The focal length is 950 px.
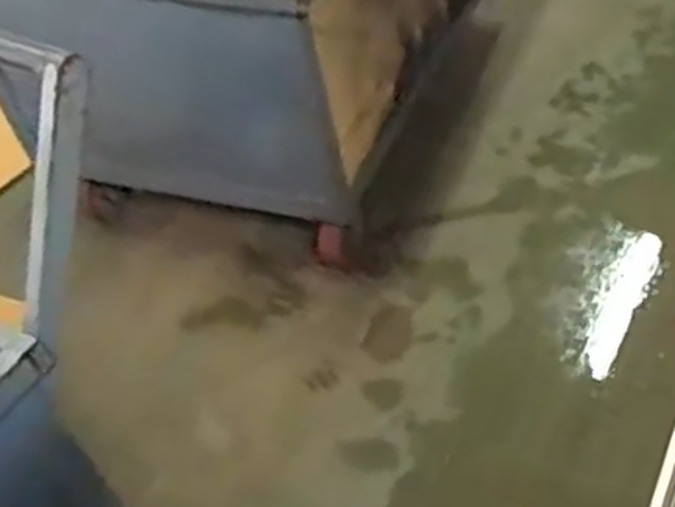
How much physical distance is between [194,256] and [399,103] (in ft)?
1.70

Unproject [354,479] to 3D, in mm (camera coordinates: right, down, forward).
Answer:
(35, 369, 1541)

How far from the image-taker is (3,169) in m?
2.30

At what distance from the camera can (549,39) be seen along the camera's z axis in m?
2.21

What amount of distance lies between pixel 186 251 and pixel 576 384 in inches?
32.95

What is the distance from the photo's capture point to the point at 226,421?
168.6 cm

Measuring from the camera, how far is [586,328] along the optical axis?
5.617ft

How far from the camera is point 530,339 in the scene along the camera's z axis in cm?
169.2

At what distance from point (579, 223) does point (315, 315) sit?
54.5cm

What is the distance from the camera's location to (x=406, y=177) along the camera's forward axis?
2.02 metres

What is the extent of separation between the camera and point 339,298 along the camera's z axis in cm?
186.3

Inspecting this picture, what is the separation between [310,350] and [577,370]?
0.49m

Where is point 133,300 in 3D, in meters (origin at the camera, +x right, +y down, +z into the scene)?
(-0.382, 0.097, 1.948)

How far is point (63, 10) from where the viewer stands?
180.5cm

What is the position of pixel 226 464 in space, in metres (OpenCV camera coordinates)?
(-0.173, 0.351, 1.605)

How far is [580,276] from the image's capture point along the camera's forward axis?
1759 millimetres
